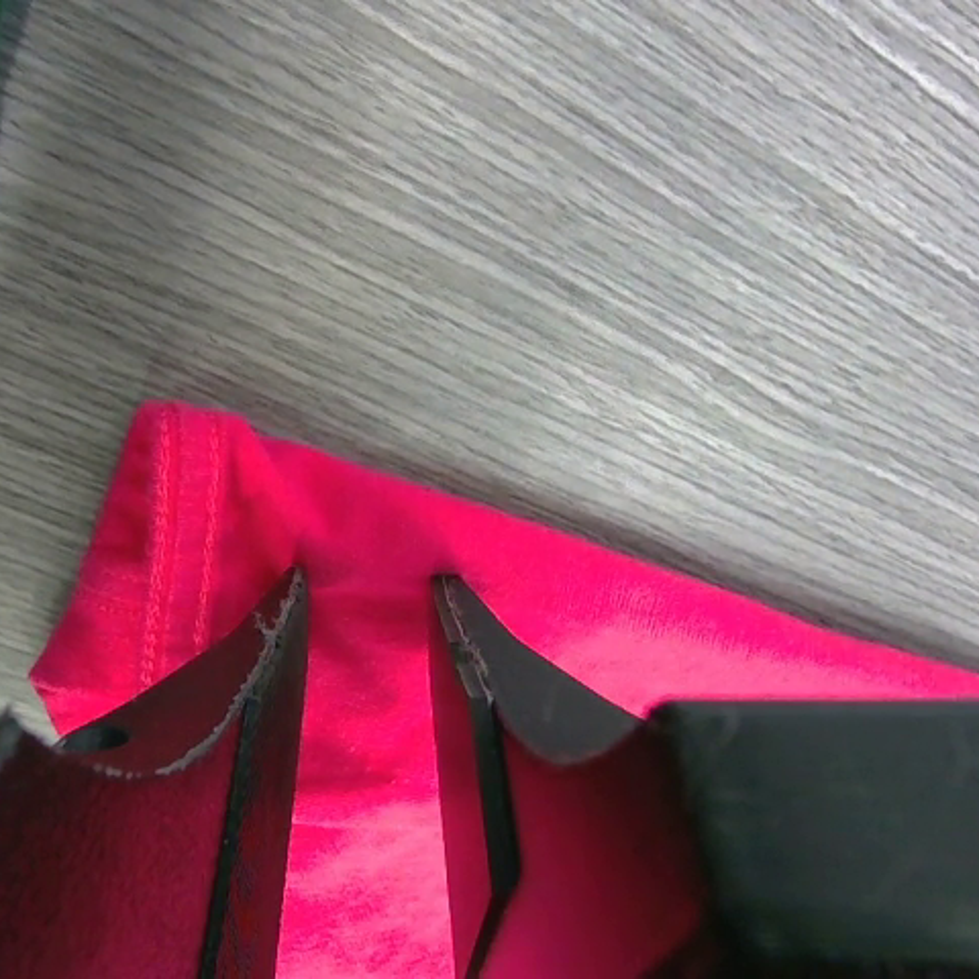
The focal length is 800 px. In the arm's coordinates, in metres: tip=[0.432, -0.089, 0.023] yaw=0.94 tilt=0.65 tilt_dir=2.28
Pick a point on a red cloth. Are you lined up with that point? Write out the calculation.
Red cloth: pixel (215, 504)
Going straight down, the gripper lands at: (373, 592)
Offset right in the picture ≈ -0.028 m
Offset up in the picture ≈ 0.018 m
Picture right, in the arm's axes = (cos(yaw), sin(yaw)) = (cos(0.94), sin(0.94)) = (0.590, 0.808)
Picture up, in the arm's axes = (-sin(yaw), cos(yaw)) = (-0.808, 0.590)
Move = offset right * picture right + offset up * picture up = -0.028 * (0.590, 0.808) + 0.018 * (-0.808, 0.590) = (-0.031, -0.012) m
New position = tip + move = (0.432, -0.089) + (-0.031, -0.012) = (0.401, -0.101) m
Length of the move = sqrt((-0.031)^2 + (-0.012)^2) = 0.033 m
Lined up (within 0.02 m)? 0.033 >= 0.02, so no
